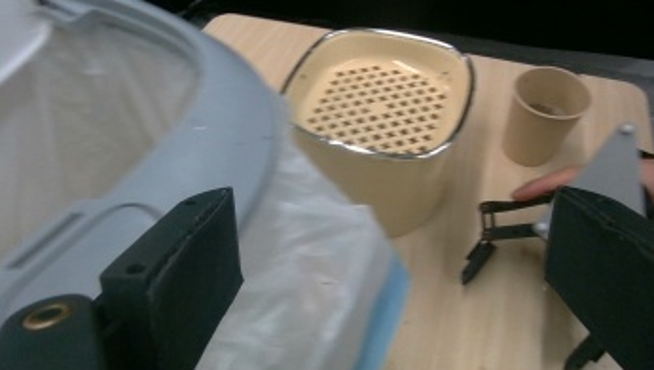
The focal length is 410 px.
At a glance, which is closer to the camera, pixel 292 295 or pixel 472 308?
pixel 292 295

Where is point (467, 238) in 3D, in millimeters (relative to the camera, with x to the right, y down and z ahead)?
(132, 50, 379)

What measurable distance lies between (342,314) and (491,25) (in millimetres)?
1470

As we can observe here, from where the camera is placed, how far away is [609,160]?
0.23 metres

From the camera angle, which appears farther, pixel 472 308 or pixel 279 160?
pixel 472 308

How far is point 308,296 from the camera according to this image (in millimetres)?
134

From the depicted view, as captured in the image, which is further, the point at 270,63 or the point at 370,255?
the point at 270,63

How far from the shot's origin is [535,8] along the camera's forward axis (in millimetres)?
1286

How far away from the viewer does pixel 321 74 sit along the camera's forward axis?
370 millimetres

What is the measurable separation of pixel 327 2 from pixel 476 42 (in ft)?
1.79

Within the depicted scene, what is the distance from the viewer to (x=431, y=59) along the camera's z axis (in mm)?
361

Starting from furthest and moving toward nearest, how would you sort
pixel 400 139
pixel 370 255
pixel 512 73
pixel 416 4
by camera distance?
pixel 416 4
pixel 512 73
pixel 400 139
pixel 370 255

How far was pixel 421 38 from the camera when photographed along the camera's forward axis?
0.36 meters

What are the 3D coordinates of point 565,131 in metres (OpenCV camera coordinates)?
(0.229, -0.051, 0.379)

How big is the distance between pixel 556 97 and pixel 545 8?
110.2 centimetres

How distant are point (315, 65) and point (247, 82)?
0.23 m

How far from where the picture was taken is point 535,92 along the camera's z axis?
410 mm

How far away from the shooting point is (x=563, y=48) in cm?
137.7

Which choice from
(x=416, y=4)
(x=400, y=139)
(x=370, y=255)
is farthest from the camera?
(x=416, y=4)

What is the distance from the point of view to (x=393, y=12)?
55.03 inches

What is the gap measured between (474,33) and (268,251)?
147.9 cm

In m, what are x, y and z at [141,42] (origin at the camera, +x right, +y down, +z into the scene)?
(-0.090, -0.069, 0.205)
